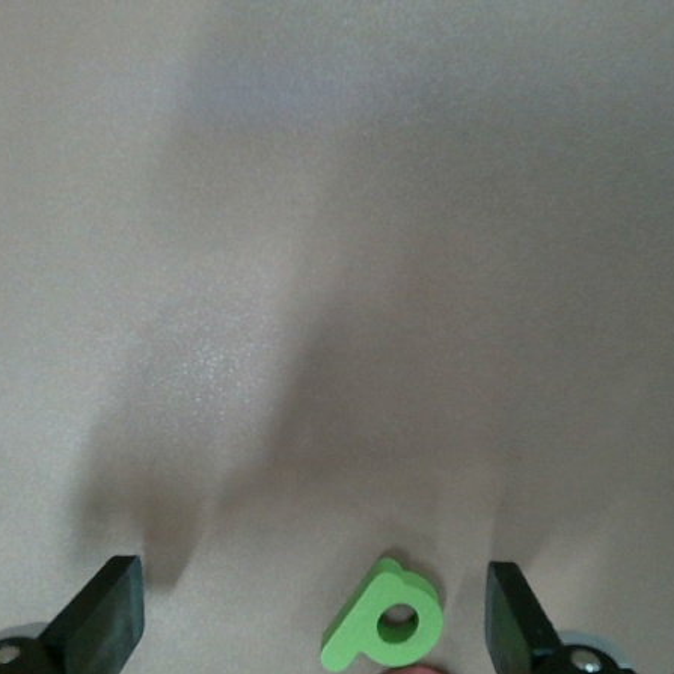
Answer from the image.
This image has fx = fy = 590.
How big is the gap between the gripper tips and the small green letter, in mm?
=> 18
